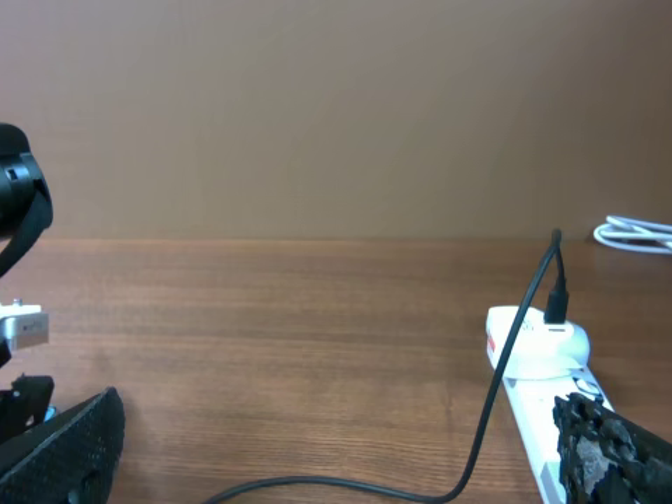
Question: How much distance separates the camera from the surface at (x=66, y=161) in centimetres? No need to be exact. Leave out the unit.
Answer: 63

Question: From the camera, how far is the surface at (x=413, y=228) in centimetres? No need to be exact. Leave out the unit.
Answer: 64

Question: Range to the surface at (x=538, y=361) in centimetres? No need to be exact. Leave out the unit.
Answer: 33

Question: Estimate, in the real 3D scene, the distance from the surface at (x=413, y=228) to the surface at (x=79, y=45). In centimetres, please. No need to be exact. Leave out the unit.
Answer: 49

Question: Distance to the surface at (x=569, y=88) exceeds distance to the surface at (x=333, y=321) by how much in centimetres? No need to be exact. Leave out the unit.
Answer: 9

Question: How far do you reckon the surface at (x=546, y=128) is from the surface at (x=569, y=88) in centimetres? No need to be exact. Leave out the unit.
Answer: 5

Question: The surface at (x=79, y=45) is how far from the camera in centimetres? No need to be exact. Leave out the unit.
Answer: 56

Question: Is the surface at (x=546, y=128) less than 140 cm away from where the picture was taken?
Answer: Yes.

